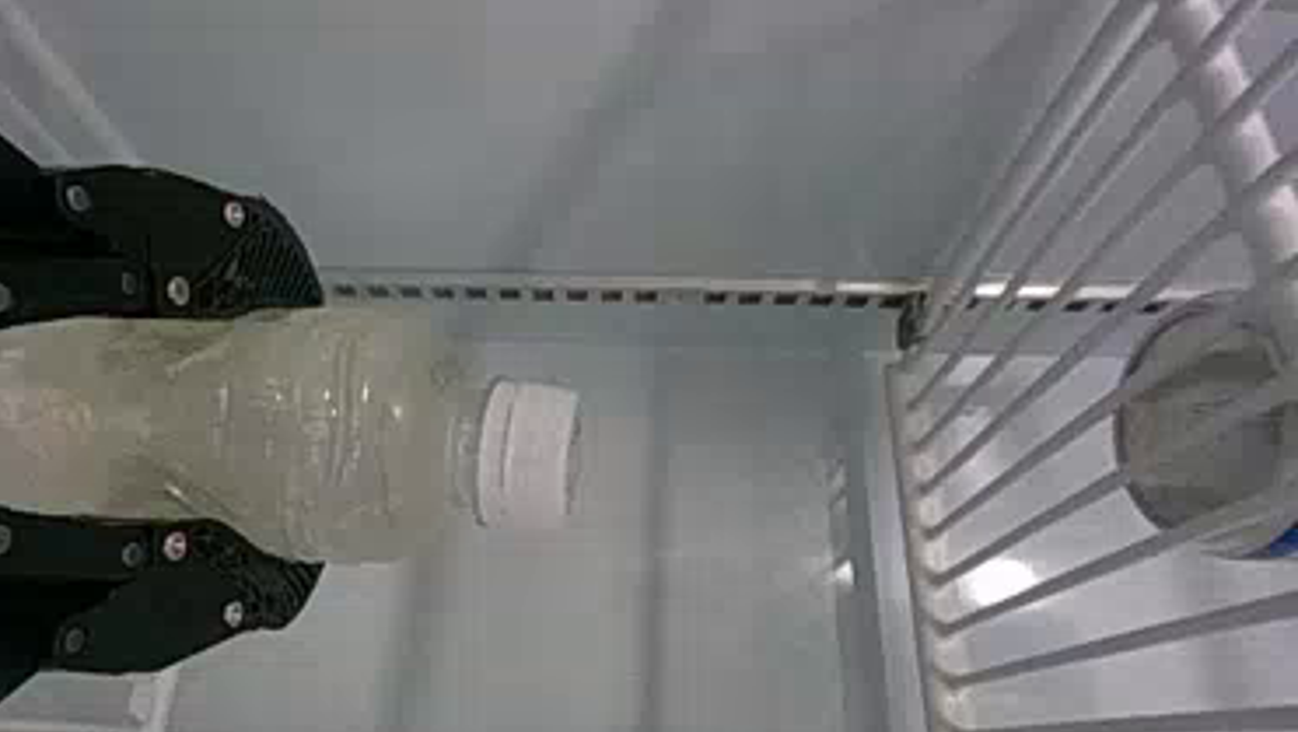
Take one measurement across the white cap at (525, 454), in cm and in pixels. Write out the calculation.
True span ≈ 1.7 cm
Edge pixels: (481, 451), (571, 459)
Span in pixels = sqrt((571 - 481)^2 + (459 - 451)^2) = 90 px
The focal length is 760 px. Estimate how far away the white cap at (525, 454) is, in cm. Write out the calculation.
Distance from the camera = focal length * true span / span in pixels = 760 * 1.7 / 90 = 14.4 cm
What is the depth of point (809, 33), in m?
0.199
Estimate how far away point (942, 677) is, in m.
0.251
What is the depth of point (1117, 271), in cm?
27.6
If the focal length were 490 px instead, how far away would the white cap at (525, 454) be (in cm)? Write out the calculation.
Distance from the camera = focal length * true span / span in pixels = 490 * 1.7 / 90 = 9.3 cm
